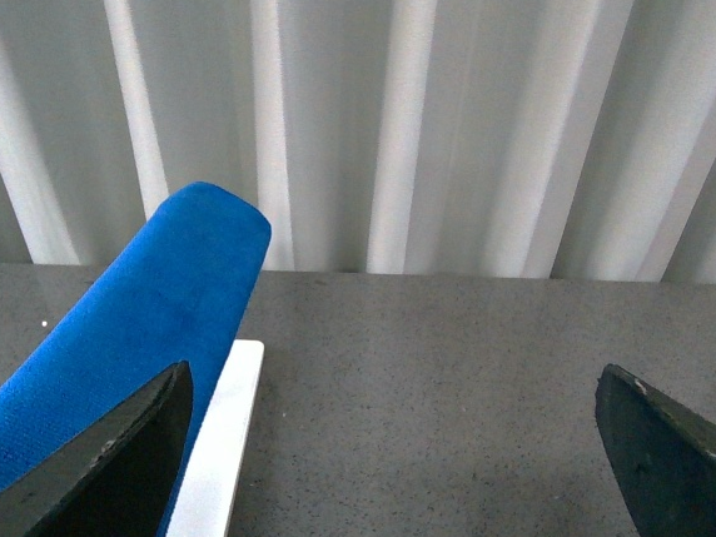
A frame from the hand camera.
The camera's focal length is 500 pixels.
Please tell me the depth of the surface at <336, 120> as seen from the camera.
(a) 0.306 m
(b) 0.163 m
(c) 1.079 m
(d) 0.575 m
(d) 0.575 m
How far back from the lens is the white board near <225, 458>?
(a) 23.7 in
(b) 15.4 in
(b) 15.4 in
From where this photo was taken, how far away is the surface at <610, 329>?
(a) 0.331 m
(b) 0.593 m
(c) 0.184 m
(b) 0.593 m
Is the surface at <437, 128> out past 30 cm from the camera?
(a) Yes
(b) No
(a) Yes
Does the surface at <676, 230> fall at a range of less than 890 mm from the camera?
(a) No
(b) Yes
(b) Yes
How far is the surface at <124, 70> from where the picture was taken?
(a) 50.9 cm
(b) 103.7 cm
(a) 50.9 cm
